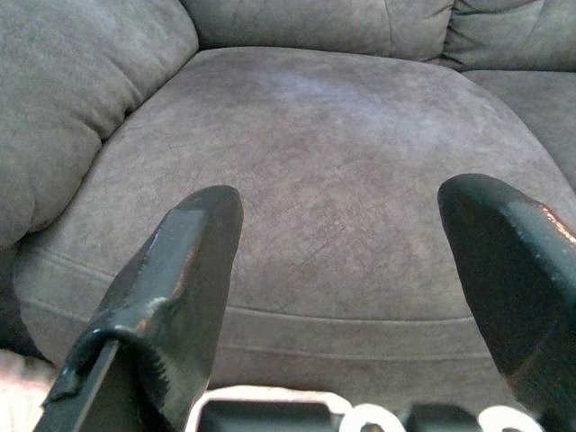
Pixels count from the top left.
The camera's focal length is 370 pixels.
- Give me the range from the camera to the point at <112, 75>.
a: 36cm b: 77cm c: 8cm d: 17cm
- a
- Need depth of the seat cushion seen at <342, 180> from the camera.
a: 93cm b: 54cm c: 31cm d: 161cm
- c
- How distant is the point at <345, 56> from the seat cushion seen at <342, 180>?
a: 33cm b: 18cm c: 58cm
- a
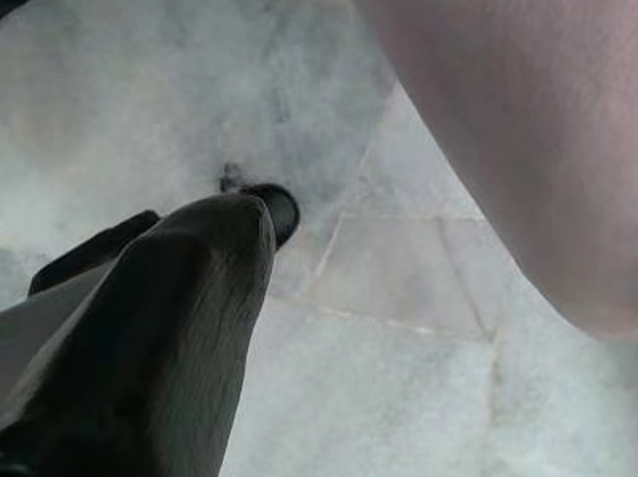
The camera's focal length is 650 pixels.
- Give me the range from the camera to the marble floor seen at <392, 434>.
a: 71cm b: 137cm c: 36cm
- a
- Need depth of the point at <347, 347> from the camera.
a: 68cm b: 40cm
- a
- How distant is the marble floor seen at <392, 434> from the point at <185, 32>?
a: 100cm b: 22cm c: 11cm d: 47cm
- d
